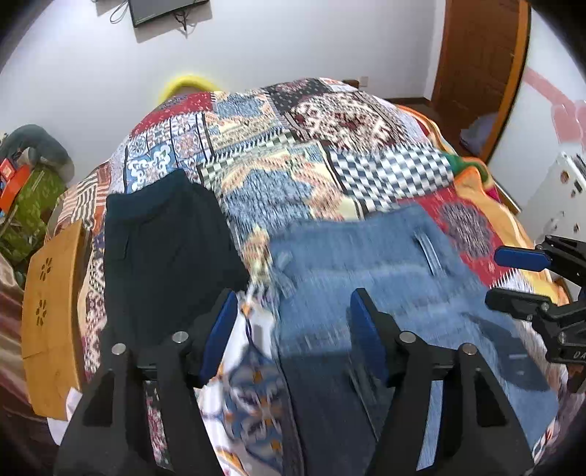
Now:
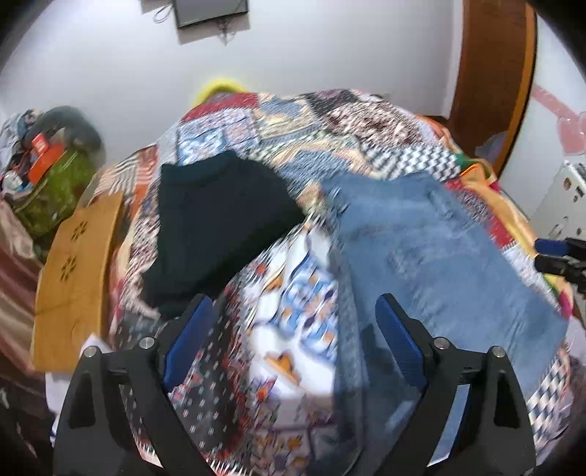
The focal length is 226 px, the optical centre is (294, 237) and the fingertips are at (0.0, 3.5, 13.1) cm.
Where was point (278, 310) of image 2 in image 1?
[223, 409]
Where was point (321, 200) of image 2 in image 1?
[267, 263]
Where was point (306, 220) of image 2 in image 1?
[248, 295]
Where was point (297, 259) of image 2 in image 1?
[237, 355]
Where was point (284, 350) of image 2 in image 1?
[233, 451]
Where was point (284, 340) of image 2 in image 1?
[232, 442]
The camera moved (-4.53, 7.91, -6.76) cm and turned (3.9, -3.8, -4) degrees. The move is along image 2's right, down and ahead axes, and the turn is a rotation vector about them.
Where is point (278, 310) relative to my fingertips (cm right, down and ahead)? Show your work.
Match in image 1: (223, 409)
Lens distortion: too large to triangulate
Depth by eye ~ 20.1 cm
Right of the camera ~ -1.4 cm
Down from the camera ~ 6.8 cm
From the fingertips = (right, down, depth) - fingertips = (-1.4, 6.8, 20.1) - (0.0, 3.5, 13.1) = (-1.4, 3.3, 7.0) cm
If I closed now, would that point be between the fingertips? no
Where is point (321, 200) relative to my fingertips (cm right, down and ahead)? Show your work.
Match in image 1: (267, 263)
Lens distortion: small
Without the rotation = (267, 263) rotated by (-3.9, 3.8, 4) degrees = (280, 277)
Disparity in y = 277 - 200 = 77 px
Pixels from centre = 277 - 237 = 40 px
Depth = (focal length * move down - pixels from centre * move ahead) / disparity = (226 * 7.91 - 40 * (-6.76)) / 77 = (1787.66 - (-270.4)) / 77 = 2058.06 / 77 = 26.7 cm
Right of the camera = (x - centre x) * depth / focal length = (321 - 294) * 26.7 / 226 = 3.2 cm
Down from the camera = (y - centre y) * depth / focal length = (200 - 237) * 26.7 / 226 = -4.4 cm
From the fingertips = (right, down, depth) - fingertips = (3.2, -4.4, 26.7) - (0.0, 3.5, 13.1) = (3.2, -7.9, 13.6) cm
If I closed now, would that point be between the fingertips? no
